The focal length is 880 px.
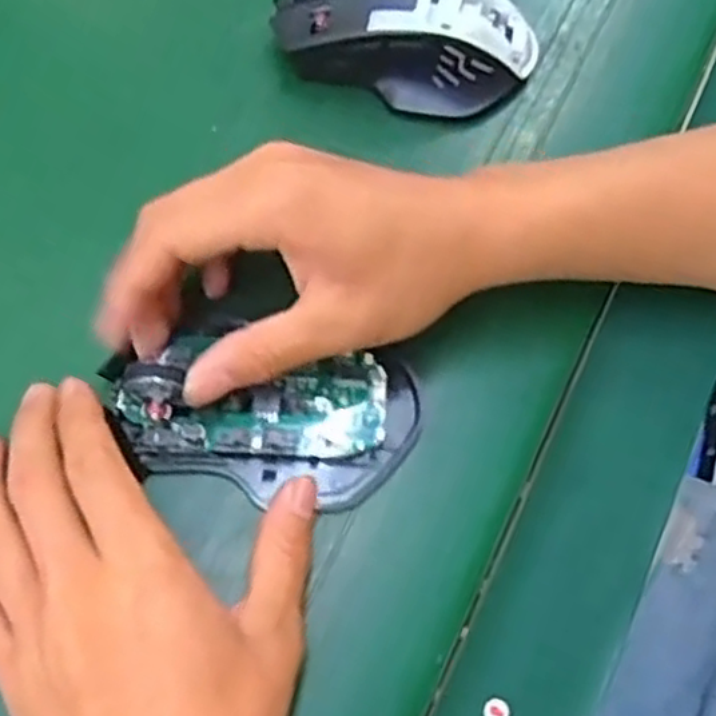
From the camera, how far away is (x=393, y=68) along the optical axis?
38.6 cm

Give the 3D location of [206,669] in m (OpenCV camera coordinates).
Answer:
(-0.045, 0.091, 0.256)

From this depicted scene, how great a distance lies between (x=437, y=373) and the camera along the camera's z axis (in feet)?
1.14

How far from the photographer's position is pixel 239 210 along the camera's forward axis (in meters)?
0.29

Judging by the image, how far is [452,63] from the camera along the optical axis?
0.38 metres

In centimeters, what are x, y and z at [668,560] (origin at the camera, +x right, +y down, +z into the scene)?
(16.8, 11.0, 48.4)

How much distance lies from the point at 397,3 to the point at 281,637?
0.26 m

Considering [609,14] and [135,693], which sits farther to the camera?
[609,14]

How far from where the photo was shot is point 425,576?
0.32 meters

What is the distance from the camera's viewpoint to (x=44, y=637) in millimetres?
265

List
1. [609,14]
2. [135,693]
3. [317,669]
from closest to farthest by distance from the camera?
[135,693], [317,669], [609,14]

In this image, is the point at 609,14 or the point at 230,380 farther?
the point at 609,14

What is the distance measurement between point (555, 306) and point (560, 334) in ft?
0.04

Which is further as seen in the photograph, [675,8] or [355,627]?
[675,8]

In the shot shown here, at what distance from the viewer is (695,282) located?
34.9cm

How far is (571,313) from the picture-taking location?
0.35 metres

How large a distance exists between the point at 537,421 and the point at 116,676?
7.22 inches

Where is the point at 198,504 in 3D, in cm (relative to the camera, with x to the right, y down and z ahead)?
(-5.9, 5.4, 32.0)

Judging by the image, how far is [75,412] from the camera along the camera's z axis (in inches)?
11.76

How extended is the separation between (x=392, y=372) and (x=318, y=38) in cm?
14.9

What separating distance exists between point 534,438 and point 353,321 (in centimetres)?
9.4

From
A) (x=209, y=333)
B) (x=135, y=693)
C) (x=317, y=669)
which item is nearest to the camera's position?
(x=135, y=693)

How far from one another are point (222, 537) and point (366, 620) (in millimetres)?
59
